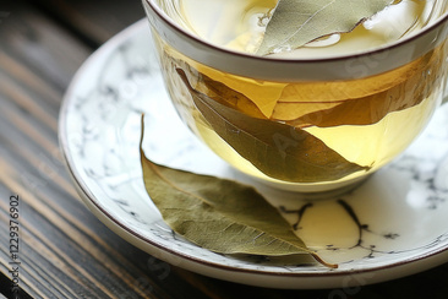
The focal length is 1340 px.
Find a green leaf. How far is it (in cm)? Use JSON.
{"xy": [220, 212], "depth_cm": 38.9}
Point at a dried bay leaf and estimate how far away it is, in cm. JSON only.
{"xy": [334, 94], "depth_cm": 36.7}
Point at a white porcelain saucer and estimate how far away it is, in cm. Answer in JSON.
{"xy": [343, 227], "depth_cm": 39.6}
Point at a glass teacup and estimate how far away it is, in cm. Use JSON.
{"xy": [338, 86], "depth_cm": 36.5}
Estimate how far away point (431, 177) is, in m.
0.415
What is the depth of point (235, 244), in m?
0.376
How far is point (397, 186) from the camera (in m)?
0.412
